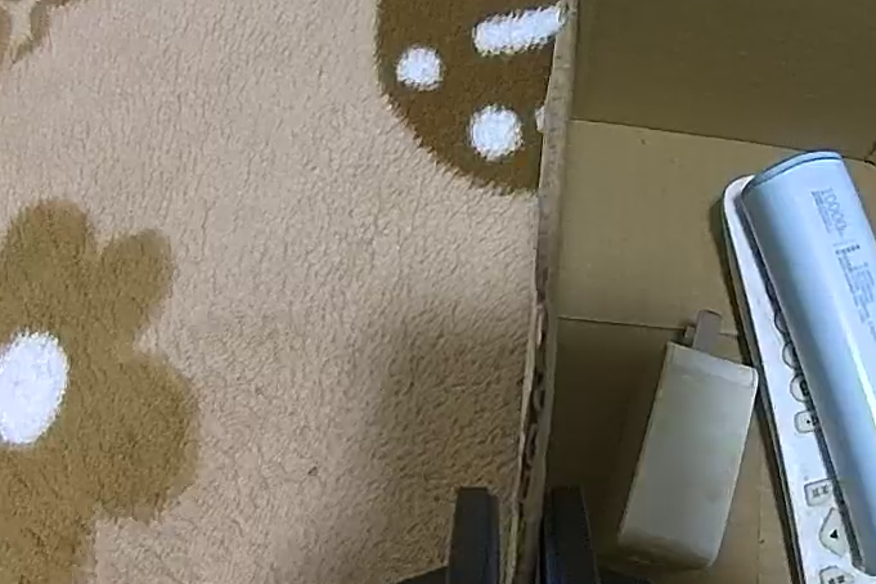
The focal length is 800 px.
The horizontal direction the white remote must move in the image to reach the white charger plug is left.
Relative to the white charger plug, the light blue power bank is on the right in the image.
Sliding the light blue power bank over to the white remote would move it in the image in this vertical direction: down.
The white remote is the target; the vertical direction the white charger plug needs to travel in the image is down.
